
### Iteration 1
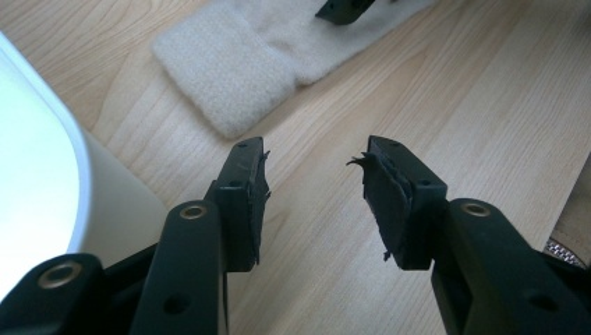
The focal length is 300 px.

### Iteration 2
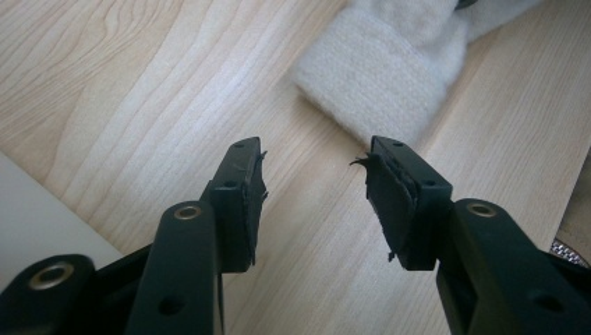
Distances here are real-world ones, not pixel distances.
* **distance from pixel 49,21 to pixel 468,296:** 24.1cm
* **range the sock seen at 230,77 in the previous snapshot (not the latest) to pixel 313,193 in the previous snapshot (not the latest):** 8.2cm
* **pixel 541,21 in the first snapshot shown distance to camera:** 22.2cm

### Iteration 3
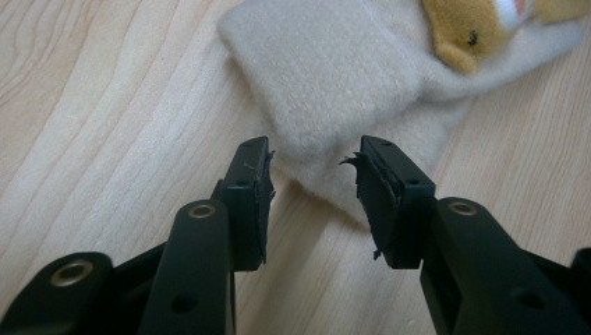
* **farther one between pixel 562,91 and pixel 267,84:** Pixel 562,91
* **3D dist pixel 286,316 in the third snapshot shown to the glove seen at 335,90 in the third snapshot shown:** 8.9cm
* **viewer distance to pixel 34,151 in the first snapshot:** 16.0cm

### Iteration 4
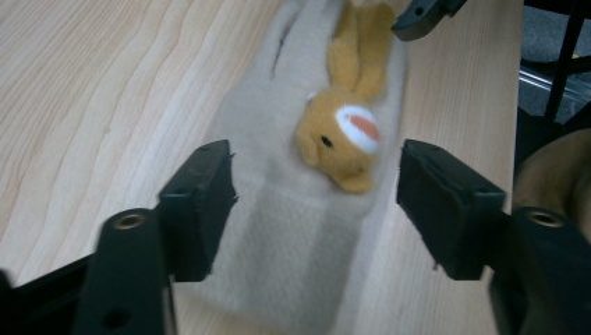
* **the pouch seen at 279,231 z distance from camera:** 12.6cm
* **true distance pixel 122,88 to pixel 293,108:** 11.4cm
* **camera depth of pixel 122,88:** 18.1cm

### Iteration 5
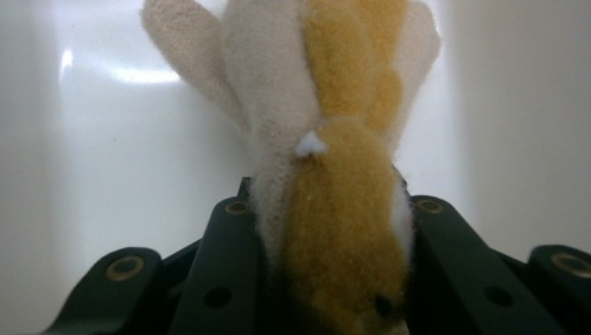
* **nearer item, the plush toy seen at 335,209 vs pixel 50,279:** The plush toy seen at 335,209
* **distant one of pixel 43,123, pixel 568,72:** Pixel 568,72
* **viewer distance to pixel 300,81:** 8.2cm
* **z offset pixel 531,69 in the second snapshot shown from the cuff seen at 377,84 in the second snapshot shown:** 4.0cm
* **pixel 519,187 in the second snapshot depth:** 17.4cm
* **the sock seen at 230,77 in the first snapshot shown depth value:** 17.5cm
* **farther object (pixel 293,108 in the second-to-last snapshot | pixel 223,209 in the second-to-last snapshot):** Pixel 293,108 in the second-to-last snapshot
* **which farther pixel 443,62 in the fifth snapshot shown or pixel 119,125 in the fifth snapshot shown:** Pixel 443,62 in the fifth snapshot shown
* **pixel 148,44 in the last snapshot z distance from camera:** 12.6cm
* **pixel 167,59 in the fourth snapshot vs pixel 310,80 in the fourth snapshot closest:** Pixel 310,80 in the fourth snapshot
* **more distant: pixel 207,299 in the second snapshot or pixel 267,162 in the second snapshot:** Pixel 267,162 in the second snapshot
